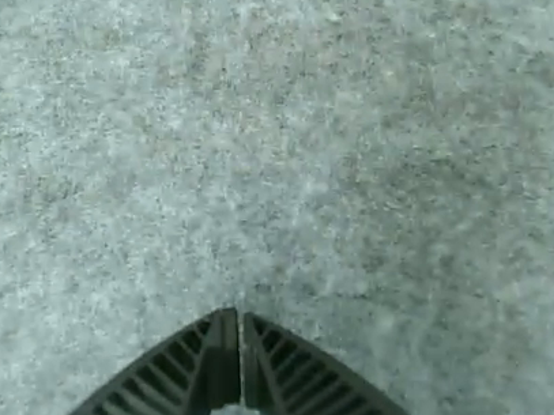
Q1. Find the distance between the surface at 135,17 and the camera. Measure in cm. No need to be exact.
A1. Roughly 18 centimetres.

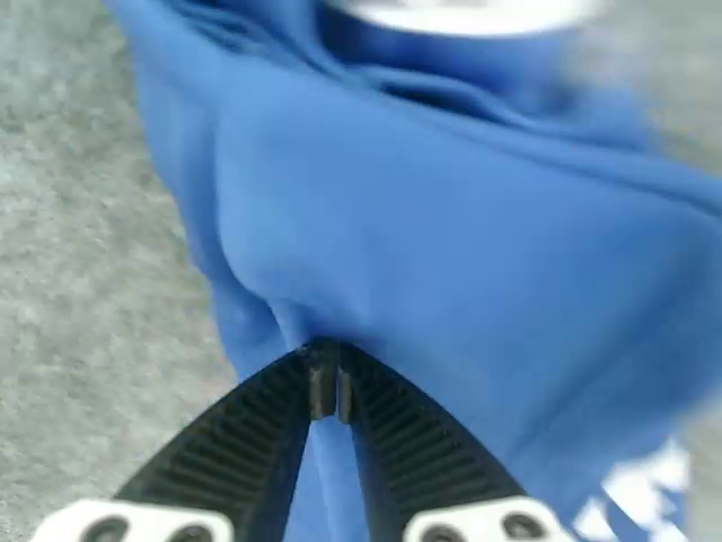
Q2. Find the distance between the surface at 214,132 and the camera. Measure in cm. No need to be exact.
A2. Roughly 10 centimetres.

